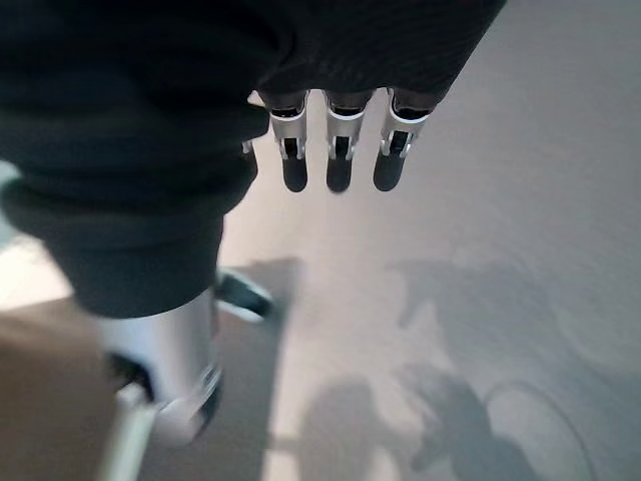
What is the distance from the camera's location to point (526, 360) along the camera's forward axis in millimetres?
415

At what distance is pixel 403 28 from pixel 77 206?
2.98 inches

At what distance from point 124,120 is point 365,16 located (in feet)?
0.166

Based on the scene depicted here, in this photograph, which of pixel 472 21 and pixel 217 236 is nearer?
pixel 472 21

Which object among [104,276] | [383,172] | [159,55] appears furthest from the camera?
[383,172]

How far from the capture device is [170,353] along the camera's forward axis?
0.658 ft

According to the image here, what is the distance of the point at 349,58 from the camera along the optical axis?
0.241 feet

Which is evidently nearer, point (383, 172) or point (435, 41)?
point (435, 41)

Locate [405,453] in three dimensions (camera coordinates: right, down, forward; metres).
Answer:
(0.135, 0.268, 0.428)

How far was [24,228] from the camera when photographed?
7.3 cm

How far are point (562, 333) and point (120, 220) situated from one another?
0.519 meters

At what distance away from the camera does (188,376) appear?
230 millimetres

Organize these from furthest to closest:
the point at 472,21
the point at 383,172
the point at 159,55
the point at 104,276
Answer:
the point at 383,172 > the point at 104,276 > the point at 472,21 > the point at 159,55

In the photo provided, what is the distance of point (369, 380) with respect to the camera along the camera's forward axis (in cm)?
48.9

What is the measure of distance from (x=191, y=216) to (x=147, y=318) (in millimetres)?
117

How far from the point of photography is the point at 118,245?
0.248ft

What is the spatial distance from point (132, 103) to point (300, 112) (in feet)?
0.345

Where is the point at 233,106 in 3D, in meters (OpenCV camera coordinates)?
(-0.014, -0.029, 0.061)

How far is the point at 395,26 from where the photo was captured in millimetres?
67

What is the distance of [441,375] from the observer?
1.479ft

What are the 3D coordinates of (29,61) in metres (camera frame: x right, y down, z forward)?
(-0.034, -0.024, 0.039)

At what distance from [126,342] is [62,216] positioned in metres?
0.149

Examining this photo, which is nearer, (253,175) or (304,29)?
(304,29)
